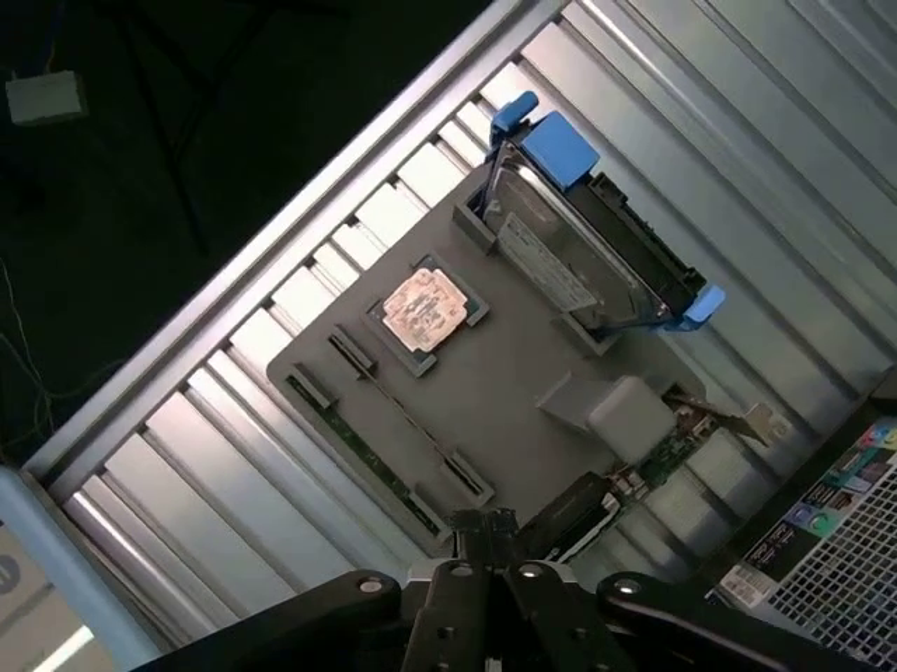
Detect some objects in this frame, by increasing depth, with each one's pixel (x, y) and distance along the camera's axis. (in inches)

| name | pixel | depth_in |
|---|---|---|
| hard drive | [599, 263] | 9.1 |
| green circuit board | [694, 427] | 11.4 |
| green circuit board | [335, 422] | 13.6 |
| CPU processor | [430, 305] | 13.8 |

